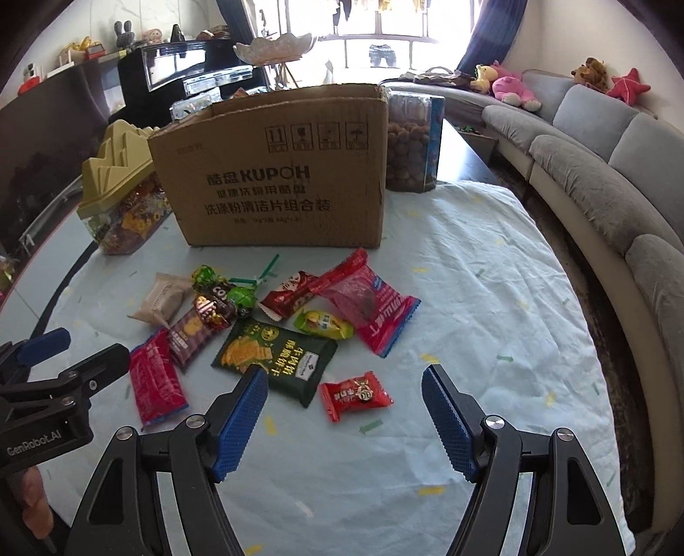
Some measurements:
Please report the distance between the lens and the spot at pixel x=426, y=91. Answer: That's 55.3 in.
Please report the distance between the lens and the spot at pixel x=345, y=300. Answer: That's 7.7 in.
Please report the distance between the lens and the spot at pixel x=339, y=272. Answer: That's 8.0 in.
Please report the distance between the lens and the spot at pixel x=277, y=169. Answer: That's 8.4 in.
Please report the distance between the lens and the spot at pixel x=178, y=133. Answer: That's 7.3 in.
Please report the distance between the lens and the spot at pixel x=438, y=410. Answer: That's 3.5 in.
